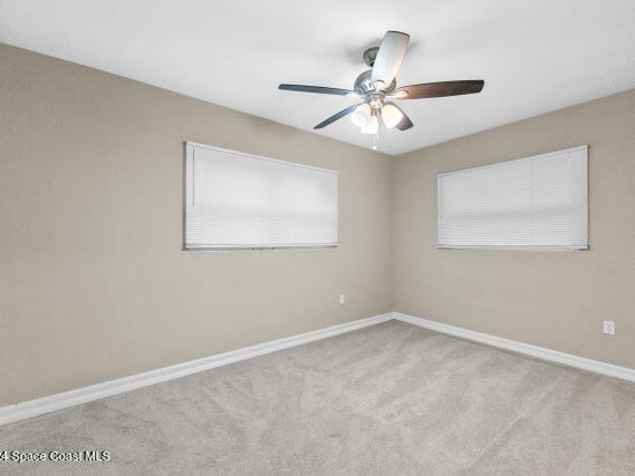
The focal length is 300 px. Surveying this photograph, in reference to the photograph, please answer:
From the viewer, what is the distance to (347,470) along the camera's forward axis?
5.19 ft

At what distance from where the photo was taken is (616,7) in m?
1.67

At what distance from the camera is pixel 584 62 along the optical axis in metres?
2.20

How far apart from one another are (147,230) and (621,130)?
419cm

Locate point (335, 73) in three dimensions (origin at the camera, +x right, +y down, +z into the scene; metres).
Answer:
(0.14, -1.29, 2.37)

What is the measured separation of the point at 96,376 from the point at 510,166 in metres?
4.36

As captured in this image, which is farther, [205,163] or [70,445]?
[205,163]

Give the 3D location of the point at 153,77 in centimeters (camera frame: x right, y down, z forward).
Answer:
(-133, -131, 249)

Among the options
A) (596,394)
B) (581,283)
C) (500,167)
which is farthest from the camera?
(500,167)

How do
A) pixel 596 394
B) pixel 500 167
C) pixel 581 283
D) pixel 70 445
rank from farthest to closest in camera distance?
pixel 500 167 > pixel 581 283 > pixel 596 394 > pixel 70 445

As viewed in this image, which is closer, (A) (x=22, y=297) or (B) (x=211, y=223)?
(A) (x=22, y=297)

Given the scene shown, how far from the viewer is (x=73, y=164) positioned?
2268 millimetres

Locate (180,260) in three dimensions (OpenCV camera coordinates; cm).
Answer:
(-123, 20, 274)

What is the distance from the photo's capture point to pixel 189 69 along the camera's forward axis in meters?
2.38

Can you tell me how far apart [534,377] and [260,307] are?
262 cm

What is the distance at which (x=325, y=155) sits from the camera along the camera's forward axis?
3815mm

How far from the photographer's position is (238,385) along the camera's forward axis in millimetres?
2528

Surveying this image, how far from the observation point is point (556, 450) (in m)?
1.71

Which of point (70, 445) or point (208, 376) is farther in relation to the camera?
point (208, 376)

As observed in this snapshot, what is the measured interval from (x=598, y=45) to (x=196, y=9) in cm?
258

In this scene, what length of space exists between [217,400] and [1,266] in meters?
1.70

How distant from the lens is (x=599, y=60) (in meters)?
2.17

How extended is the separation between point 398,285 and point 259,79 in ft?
10.9
